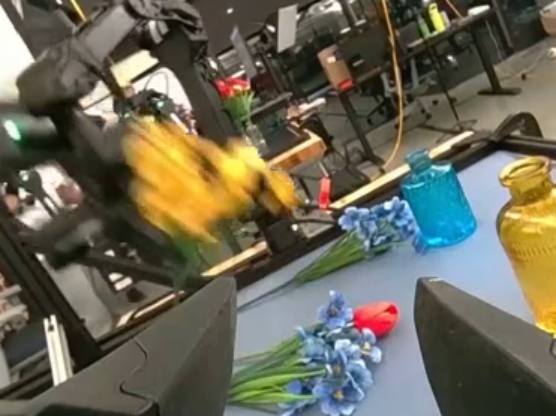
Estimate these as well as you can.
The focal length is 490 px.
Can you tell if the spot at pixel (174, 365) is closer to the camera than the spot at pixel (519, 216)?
Yes
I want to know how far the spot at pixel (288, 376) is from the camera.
445 mm
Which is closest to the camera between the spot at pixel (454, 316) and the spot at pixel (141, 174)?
The spot at pixel (454, 316)
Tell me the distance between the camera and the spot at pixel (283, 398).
428 mm
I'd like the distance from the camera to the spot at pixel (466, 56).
4566 mm
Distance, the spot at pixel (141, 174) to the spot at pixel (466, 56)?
4732 mm
